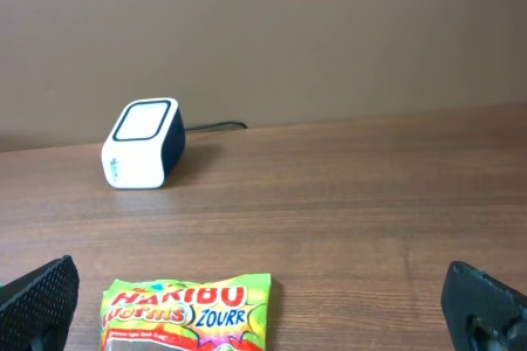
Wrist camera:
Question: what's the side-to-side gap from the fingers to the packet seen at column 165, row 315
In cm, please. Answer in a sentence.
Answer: The horizontal offset in the image from the tool tip to the packet seen at column 165, row 315 is 7.0 cm left.

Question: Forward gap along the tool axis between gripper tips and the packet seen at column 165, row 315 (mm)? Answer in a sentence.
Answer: The gripper's remaining advance to be level with the packet seen at column 165, row 315 is 126 mm.

